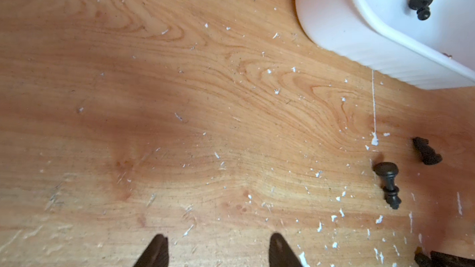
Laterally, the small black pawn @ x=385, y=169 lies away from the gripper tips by 17 centimetres to the right.
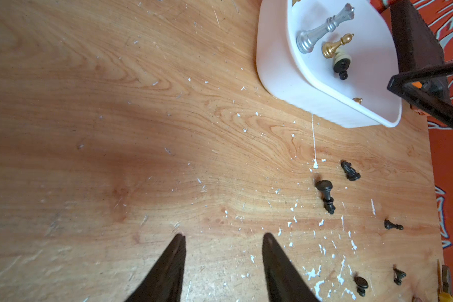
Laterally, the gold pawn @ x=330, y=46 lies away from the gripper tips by 17 centimetres to the right.
